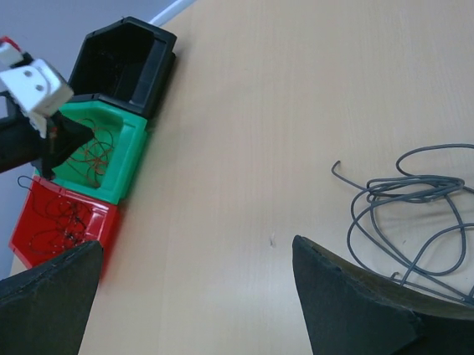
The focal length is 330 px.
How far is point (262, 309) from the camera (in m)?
0.278
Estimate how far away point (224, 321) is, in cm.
30.0
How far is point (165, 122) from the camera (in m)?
0.448
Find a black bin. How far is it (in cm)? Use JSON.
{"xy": [125, 62], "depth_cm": 55.9}
